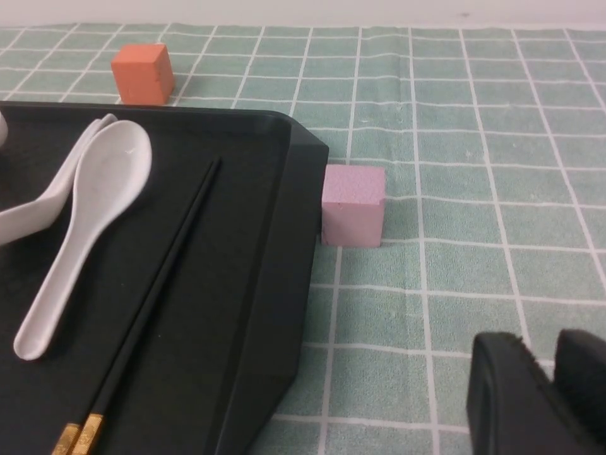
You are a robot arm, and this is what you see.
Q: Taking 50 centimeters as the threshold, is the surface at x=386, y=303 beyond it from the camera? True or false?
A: False.
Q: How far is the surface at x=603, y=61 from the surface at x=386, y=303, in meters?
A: Roughly 0.315 meters in a straight line.
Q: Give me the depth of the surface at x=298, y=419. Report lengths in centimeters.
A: Somewhere near 24.3 centimeters.
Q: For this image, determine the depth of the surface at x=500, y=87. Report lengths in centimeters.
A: Estimated at 44.4 centimeters.
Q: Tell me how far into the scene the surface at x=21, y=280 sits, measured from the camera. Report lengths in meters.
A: Maybe 0.306 meters.
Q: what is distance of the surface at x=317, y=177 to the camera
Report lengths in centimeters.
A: The surface at x=317, y=177 sits about 32.4 centimeters away.
